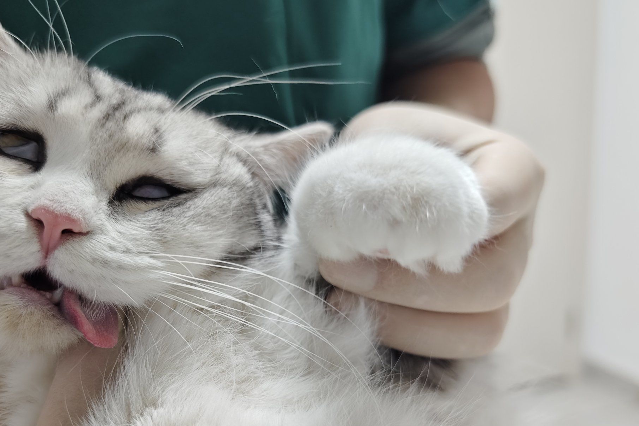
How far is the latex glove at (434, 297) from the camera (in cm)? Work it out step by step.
Edge pixels: (452, 111), (406, 351)
True size ≈ 10.4 cm
Size in pixels = √((452 − 406)² + (351 − 111)²) = 244 px
Focal length ≈ 640 px
Distance = focal length × true size / size in pixels = 640 × 10.4 / 244 = 27.3 cm
